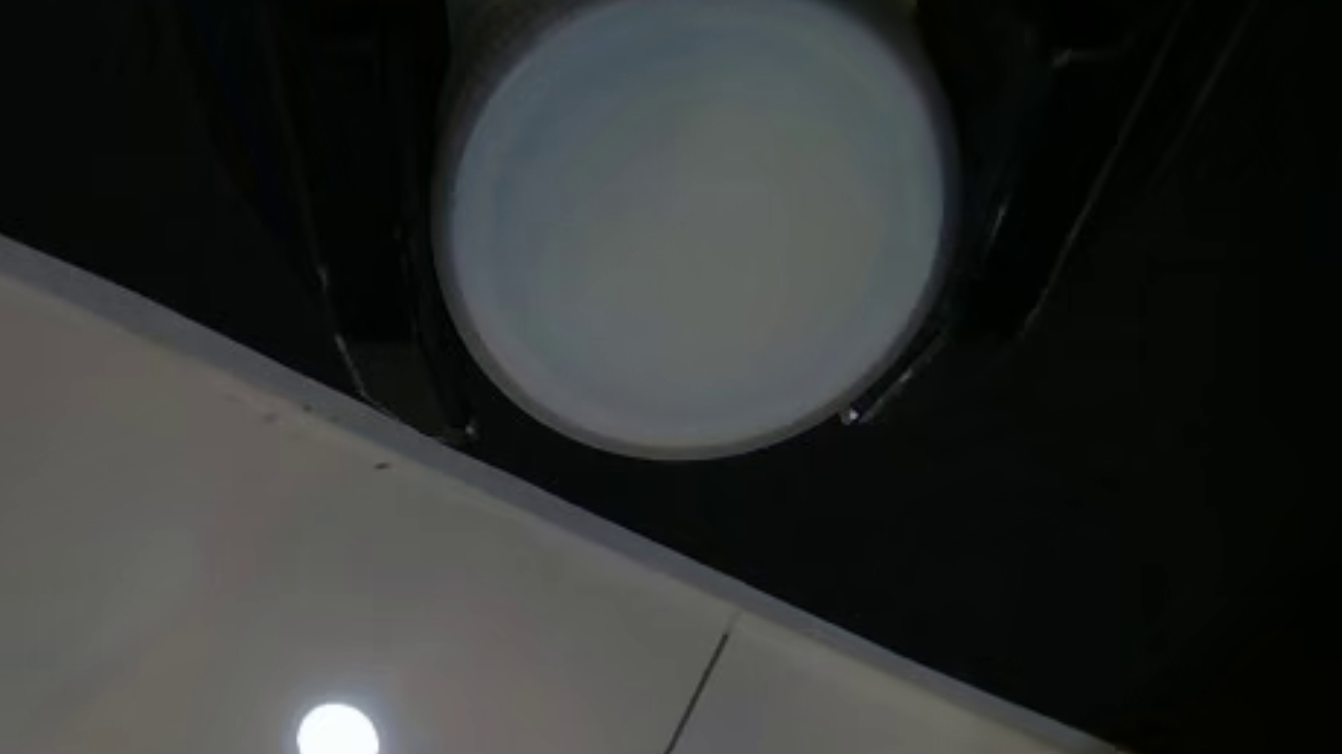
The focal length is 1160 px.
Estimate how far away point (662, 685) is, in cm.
74.3
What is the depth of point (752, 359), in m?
0.08
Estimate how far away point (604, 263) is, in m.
0.07
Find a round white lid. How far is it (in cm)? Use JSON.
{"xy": [697, 181], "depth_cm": 7.2}
